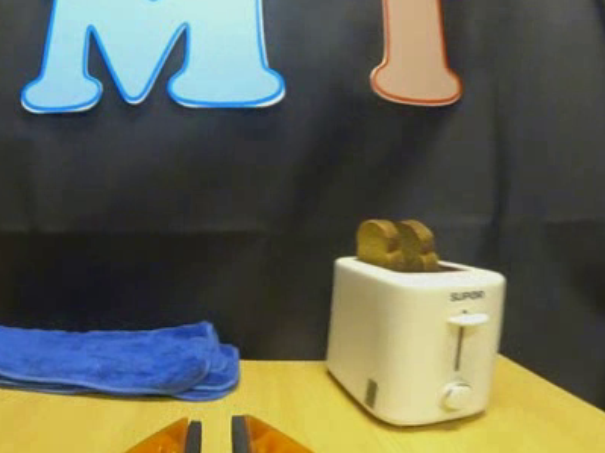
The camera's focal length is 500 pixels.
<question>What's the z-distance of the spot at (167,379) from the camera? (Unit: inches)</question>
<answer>19.0</answer>
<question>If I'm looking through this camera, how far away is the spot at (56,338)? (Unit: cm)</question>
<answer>55.8</answer>
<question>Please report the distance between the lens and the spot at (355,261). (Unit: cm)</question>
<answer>55.2</answer>
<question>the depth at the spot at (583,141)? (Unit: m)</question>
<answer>0.644</answer>
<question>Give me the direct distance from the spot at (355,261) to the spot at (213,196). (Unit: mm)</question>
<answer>204</answer>
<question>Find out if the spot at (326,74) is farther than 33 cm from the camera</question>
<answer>yep</answer>
